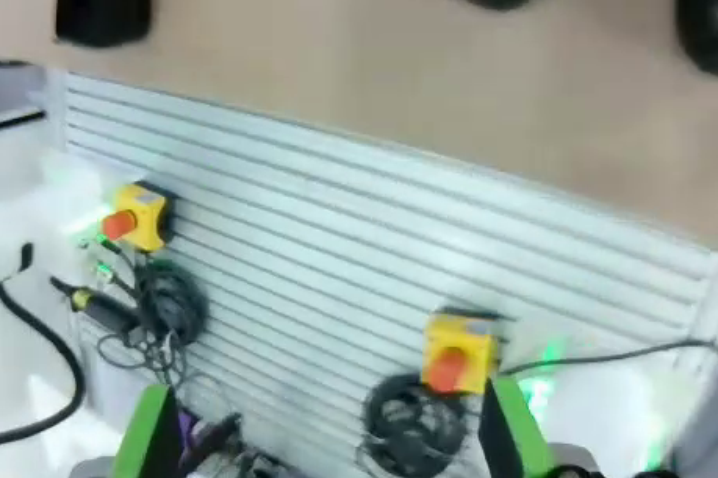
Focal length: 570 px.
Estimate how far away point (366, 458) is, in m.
0.811
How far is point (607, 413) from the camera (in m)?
0.529
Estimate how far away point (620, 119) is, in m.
0.377
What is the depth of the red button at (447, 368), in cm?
61.9
